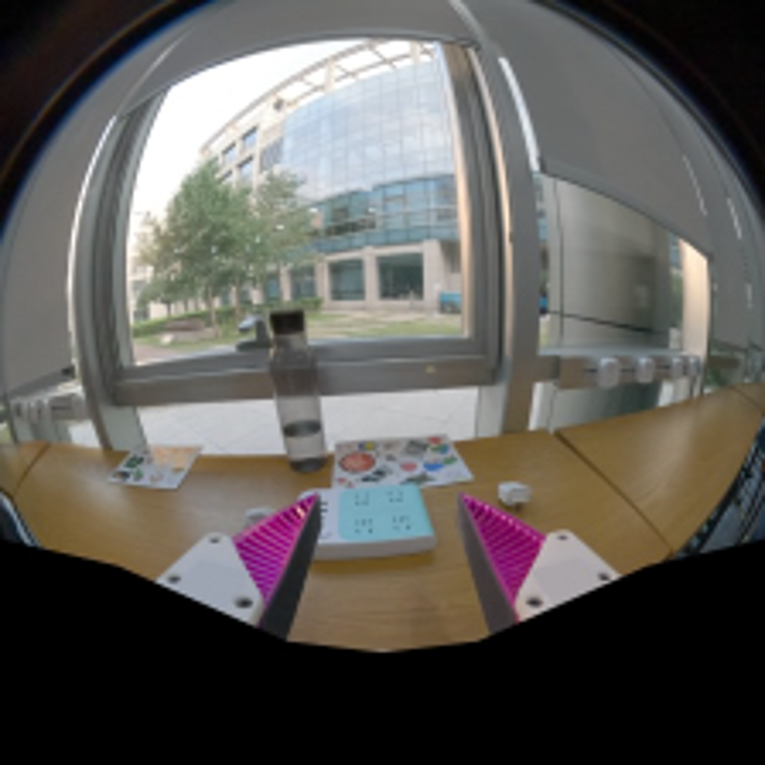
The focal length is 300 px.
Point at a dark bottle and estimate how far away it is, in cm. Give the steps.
Pixel: (291, 363)
Edge pixels: (273, 393), (314, 388)
Apparent size = √((314 − 273)² + (393 − 388)²) = 41 px
Actual size ≈ 6.1 cm
Distance from the camera = focal length × actual size ÷ apparent size = 300 × 6.1 ÷ 41 = 44.6 cm
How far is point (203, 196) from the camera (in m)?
0.47
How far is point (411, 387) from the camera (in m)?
0.57
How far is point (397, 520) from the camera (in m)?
0.31
